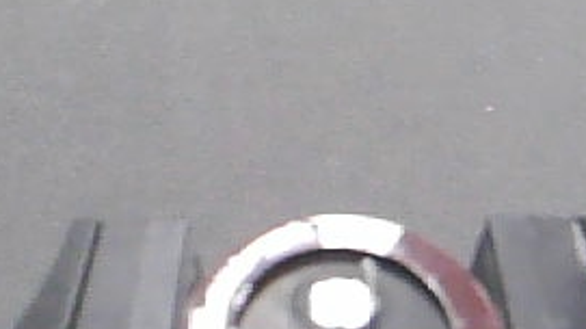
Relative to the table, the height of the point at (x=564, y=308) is 0.333 m.
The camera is 0.412 m above the table.
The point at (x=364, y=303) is 0.335 m above the table.
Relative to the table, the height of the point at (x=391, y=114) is 0.000 m.
